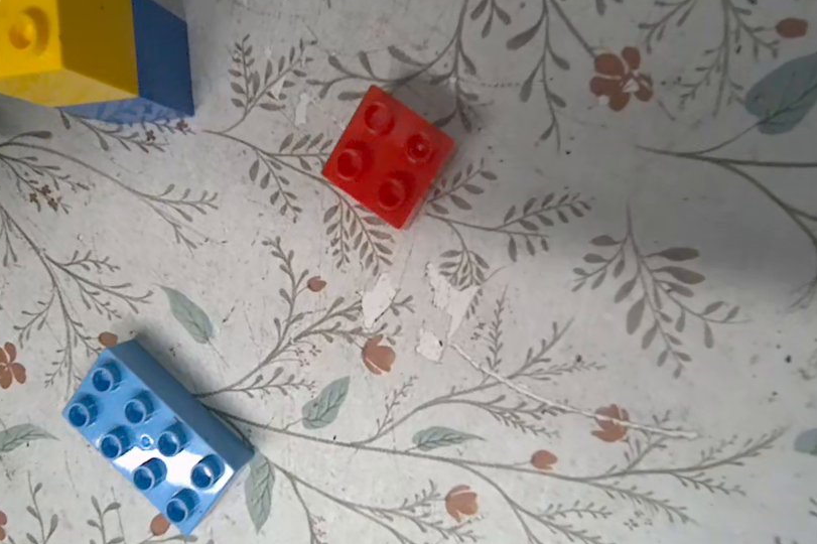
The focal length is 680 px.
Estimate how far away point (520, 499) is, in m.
0.237
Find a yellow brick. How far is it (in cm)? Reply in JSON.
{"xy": [41, 11], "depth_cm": 17.3}
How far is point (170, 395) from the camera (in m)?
0.247
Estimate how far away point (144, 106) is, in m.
0.224
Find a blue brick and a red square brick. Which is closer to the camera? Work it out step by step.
Blue brick: at (136, 414), depth: about 24.0 cm
Red square brick: at (391, 154), depth: about 21.5 cm
Depths: 21.5 < 24.0
Closer to the camera: red square brick
